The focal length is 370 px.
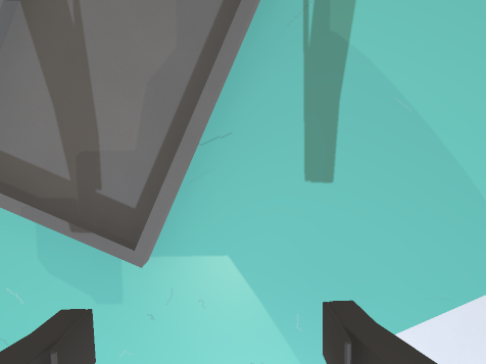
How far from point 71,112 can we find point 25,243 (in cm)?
6.1

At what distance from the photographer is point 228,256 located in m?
0.16

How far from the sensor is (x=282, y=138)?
0.527ft

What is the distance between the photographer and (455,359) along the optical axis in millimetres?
169

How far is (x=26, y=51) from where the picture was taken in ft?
0.51

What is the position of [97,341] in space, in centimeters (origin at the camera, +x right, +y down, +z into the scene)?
(-6.5, 7.1, 16.7)

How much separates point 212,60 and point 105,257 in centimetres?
9.7

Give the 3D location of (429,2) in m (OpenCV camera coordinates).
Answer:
(0.078, -0.075, 0.157)

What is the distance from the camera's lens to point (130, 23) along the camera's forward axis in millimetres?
154

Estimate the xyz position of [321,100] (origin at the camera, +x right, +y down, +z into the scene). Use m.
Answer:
(0.034, -0.035, 0.159)

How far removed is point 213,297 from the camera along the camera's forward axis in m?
0.17

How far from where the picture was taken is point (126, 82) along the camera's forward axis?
15.6cm

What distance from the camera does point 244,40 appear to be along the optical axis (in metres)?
0.16

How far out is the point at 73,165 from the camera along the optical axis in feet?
0.52

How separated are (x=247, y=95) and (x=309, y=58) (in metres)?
0.03

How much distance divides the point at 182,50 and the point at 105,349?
13.6cm

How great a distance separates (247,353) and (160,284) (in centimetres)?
5.0
